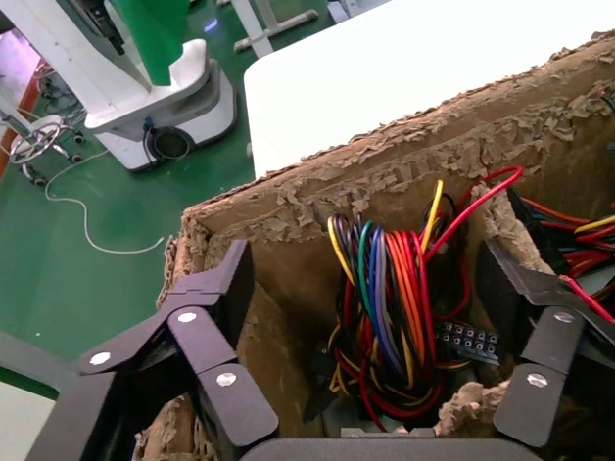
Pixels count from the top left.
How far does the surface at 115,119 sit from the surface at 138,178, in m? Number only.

0.4

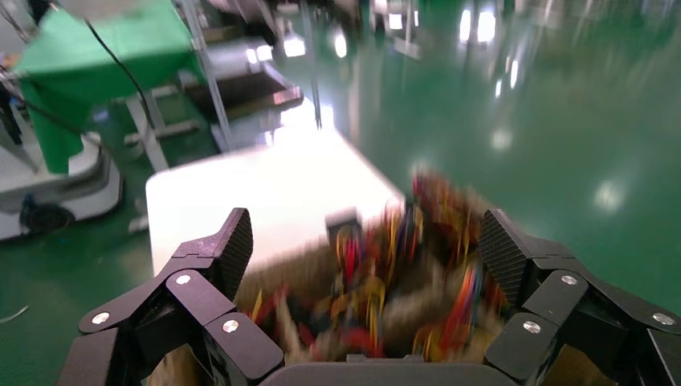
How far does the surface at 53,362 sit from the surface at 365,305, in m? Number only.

1.5

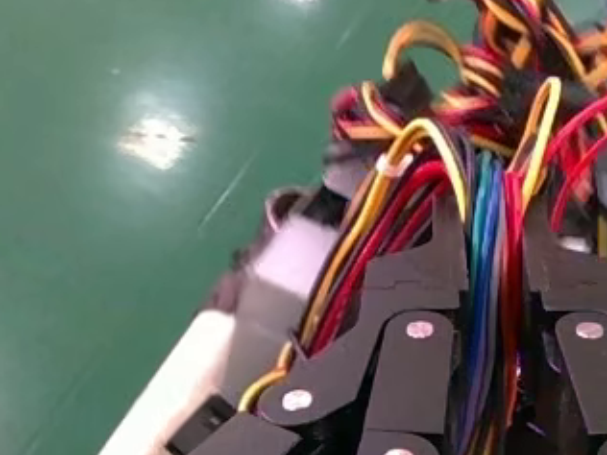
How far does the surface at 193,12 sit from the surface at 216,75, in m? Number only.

0.2

